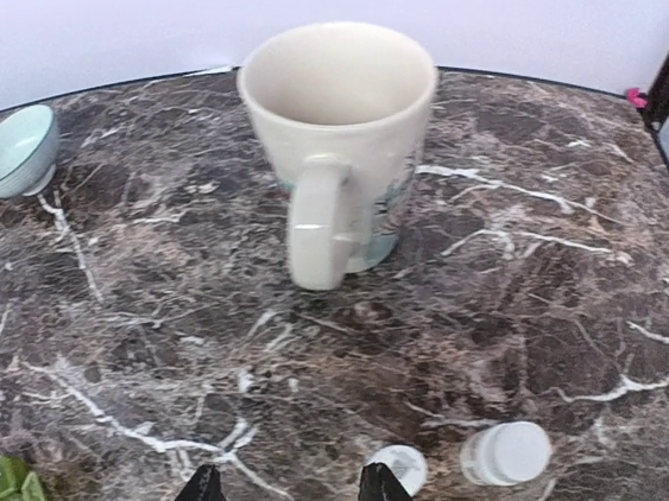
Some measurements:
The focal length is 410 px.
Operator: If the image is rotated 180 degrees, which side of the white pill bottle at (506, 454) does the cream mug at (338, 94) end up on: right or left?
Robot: right
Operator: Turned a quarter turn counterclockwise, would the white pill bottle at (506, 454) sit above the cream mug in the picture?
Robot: yes
